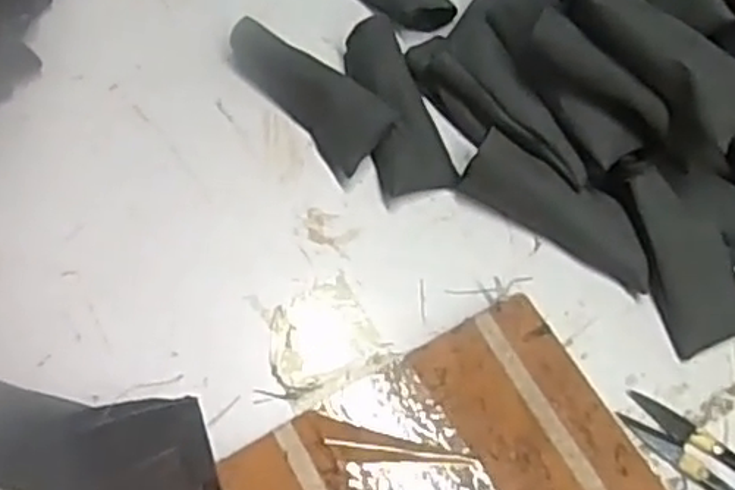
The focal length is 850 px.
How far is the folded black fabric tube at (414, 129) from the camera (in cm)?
46.9
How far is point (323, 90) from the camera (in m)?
0.455
